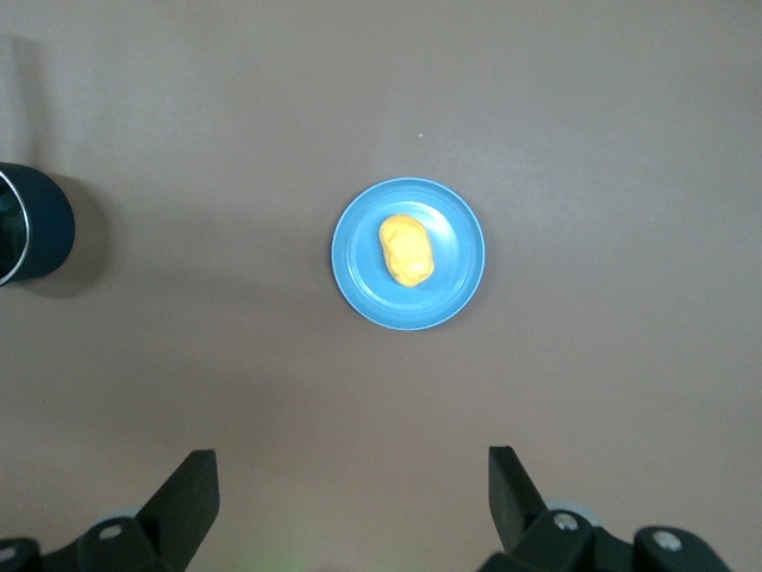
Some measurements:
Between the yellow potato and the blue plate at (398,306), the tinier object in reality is the yellow potato.
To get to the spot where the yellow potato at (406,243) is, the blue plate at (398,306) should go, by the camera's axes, 0.8 cm right, 7.9 cm up and 5.9 cm back.
